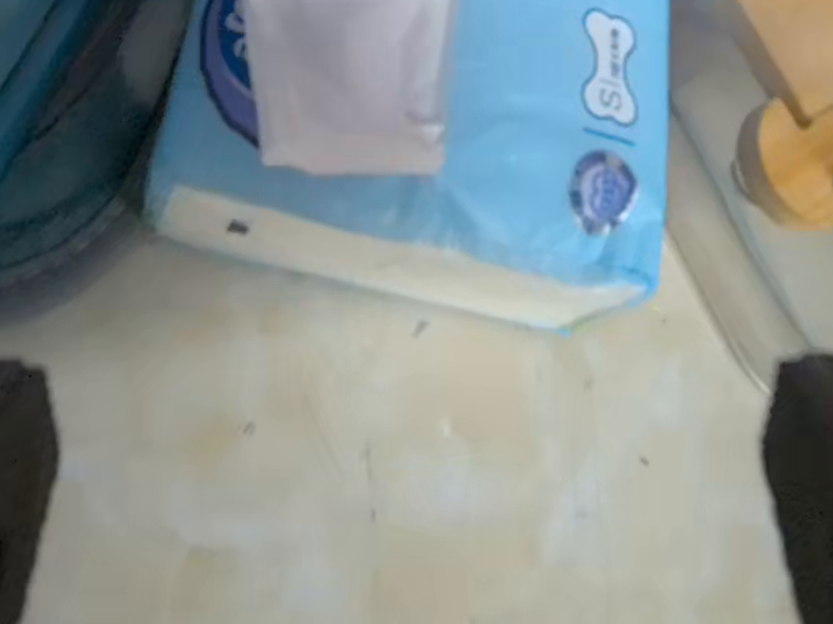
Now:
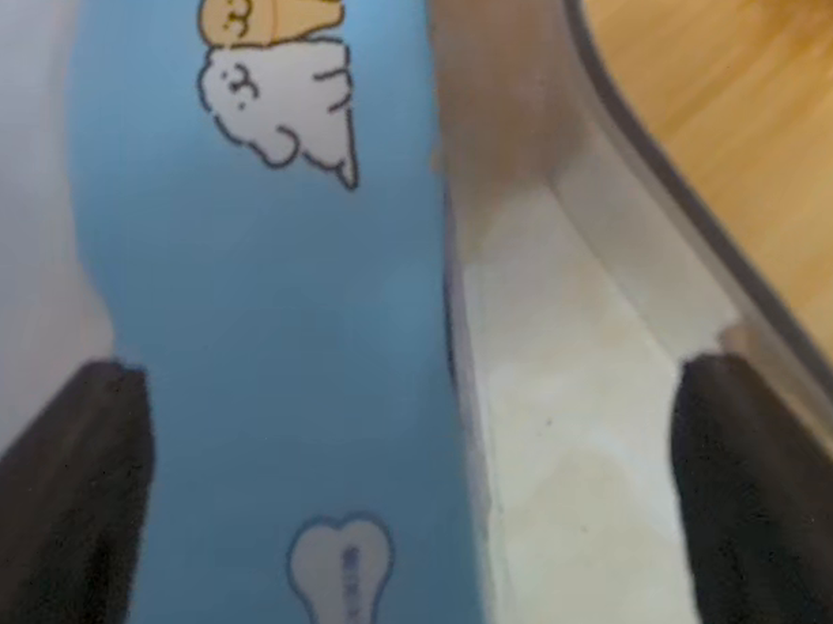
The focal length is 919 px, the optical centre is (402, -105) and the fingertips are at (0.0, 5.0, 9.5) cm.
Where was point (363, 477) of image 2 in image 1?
[624, 1]
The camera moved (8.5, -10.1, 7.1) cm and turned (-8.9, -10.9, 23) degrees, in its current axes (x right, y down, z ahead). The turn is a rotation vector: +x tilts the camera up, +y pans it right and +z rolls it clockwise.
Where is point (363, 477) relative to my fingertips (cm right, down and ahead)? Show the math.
Same point in image 1: (624, 1)
Lens distortion: small
With the camera's turn undone = (624, 1) rotated by (8.9, 10.9, -23) degrees = (813, -275)
Disparity in y = -275 − 477 = -752 px
Pixels from centre = -275 − (-105) = -170 px
Depth = (focal length × move down − pixels from centre × move ahead) / disparity = (919 × (-10.1) − (-170) × 7.1) / (-752) = (-9281.9 − (-1207)) / (-752) = -8074.9 / (-752) = 10.7 cm
Right of the camera ≈ -0.5 cm
Down from the camera ≈ 6.4 cm
From the fingertips = (right, down, depth) − fingertips = (-0.5, 6.4, 10.7) − (0.0, 5.0, 9.5) = (-0.5, 1.4, 1.2) cm
If I closed now, would that point be between the fingertips? maybe
